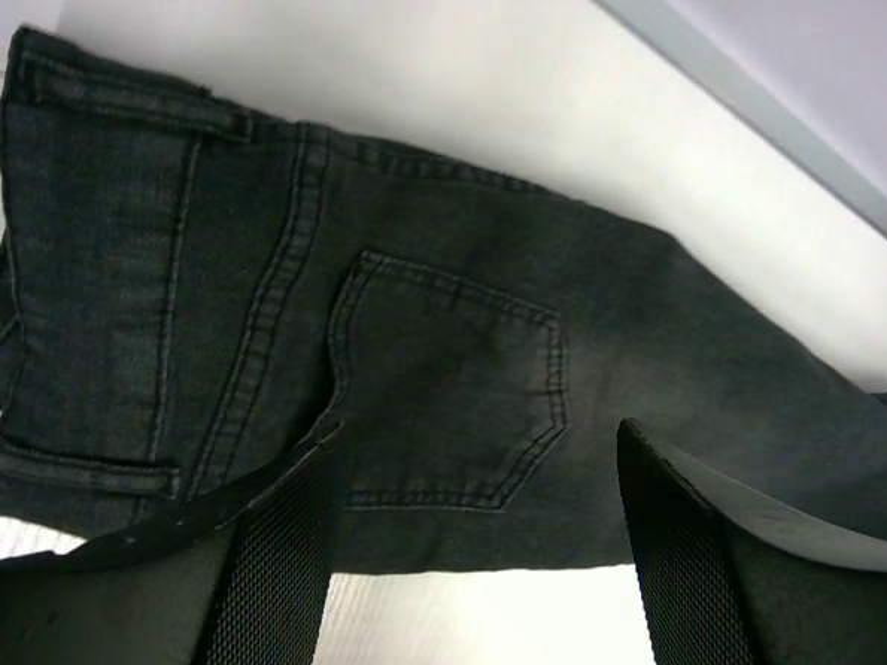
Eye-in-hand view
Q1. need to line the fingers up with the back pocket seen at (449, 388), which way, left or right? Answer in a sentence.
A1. Compared with the jaws, the back pocket seen at (449, 388) is off to the left.

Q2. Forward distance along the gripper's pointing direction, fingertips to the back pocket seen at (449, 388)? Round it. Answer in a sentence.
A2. The along-axis distance from the fingertips to the back pocket seen at (449, 388) works out to 10 centimeters.

